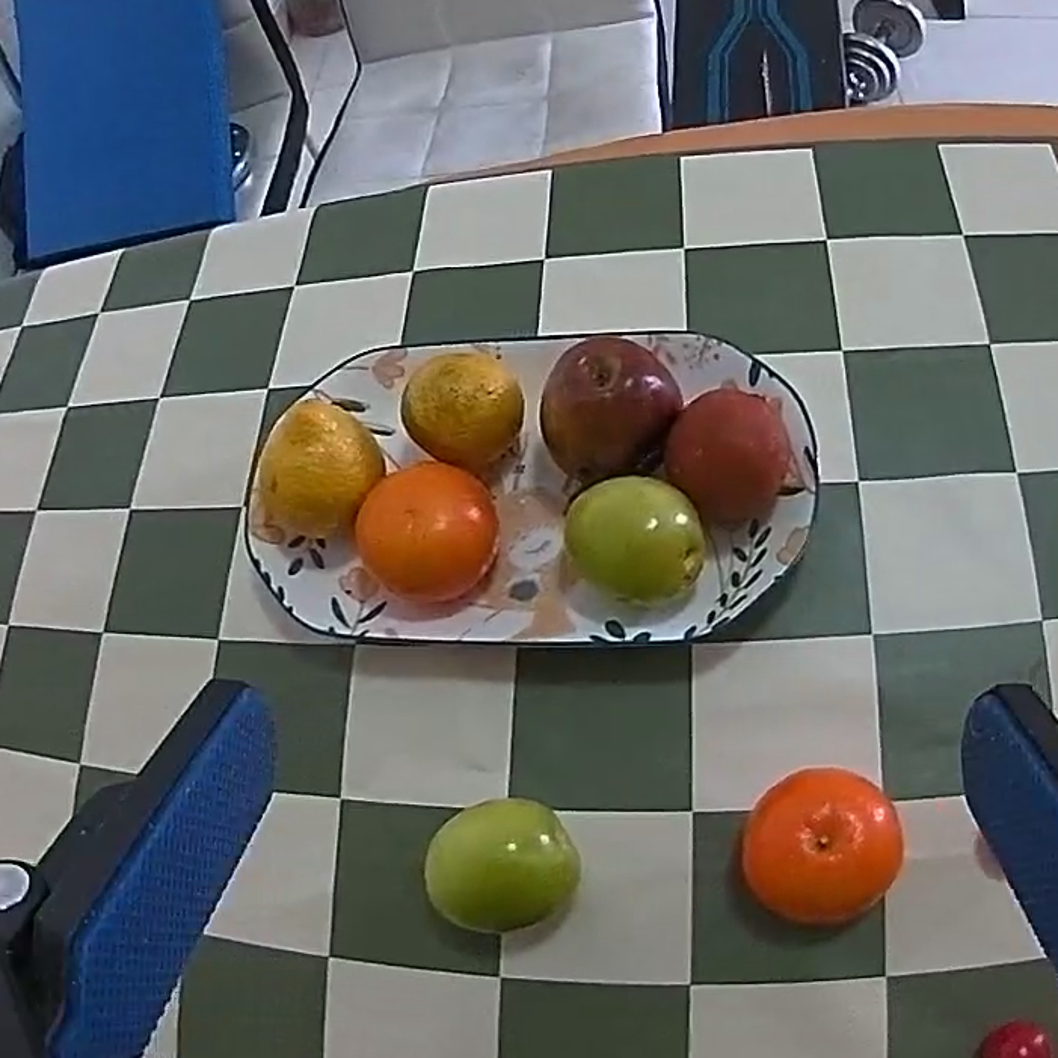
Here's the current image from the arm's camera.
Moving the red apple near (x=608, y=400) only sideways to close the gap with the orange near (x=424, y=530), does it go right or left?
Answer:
left
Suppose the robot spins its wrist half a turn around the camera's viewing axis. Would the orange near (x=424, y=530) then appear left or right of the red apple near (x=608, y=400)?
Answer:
right
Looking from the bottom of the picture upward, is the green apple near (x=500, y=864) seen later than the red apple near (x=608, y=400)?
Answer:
no
